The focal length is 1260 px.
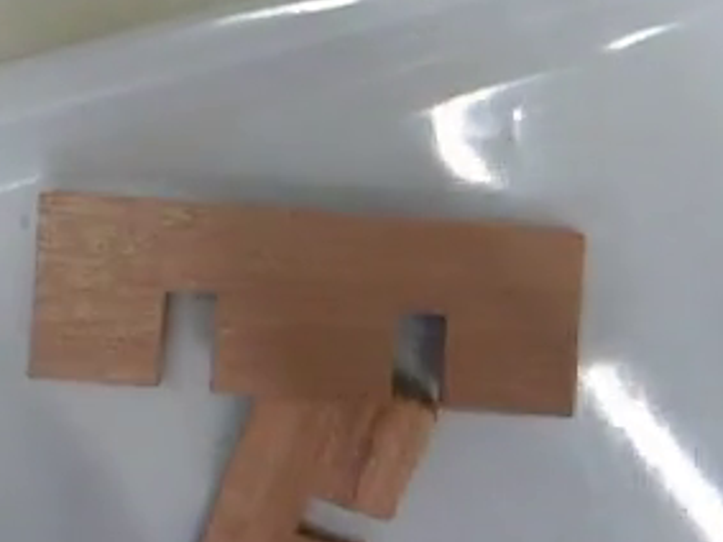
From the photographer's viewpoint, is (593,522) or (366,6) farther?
(593,522)

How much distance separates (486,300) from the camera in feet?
0.559

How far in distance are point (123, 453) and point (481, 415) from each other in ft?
0.169

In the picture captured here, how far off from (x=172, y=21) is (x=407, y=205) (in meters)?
0.040

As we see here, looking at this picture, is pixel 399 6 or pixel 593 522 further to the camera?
pixel 593 522

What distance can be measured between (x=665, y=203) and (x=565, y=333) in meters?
0.023

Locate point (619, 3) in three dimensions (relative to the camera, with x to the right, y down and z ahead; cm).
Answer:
(3.4, -3.6, 16.8)

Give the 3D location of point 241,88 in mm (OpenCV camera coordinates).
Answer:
(-16, -25, 168)

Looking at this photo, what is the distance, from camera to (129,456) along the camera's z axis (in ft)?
0.593

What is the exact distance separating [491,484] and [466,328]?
27 mm

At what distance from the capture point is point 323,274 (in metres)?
0.169

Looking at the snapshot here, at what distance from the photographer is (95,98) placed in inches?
6.57

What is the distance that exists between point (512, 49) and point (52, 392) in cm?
8.0

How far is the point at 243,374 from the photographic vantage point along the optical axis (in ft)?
0.560

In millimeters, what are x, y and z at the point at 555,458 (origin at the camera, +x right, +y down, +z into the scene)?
(28, 27, 183)

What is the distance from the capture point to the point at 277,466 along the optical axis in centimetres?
17.6

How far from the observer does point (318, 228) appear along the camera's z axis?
0.168 metres

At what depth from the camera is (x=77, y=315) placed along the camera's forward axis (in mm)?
169

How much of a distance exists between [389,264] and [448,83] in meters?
0.026

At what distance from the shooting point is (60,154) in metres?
0.170
